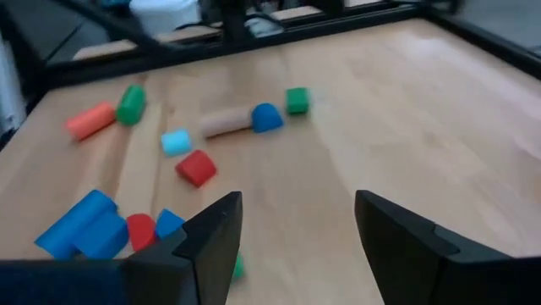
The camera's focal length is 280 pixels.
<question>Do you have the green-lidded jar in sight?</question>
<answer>No</answer>
